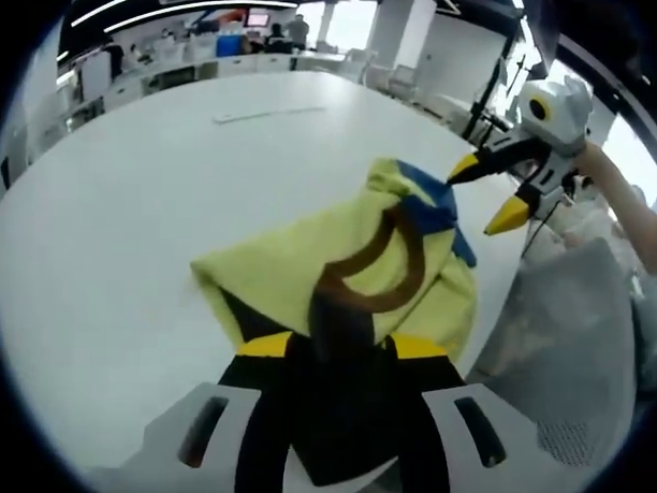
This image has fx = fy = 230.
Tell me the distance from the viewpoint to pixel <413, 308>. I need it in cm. 20.0
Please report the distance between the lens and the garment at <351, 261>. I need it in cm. 21.1
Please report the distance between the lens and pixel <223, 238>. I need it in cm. 21.5
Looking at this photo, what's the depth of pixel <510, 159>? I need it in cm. 18.4
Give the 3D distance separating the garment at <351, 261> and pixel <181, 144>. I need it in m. 0.365
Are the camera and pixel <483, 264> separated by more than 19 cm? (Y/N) Y
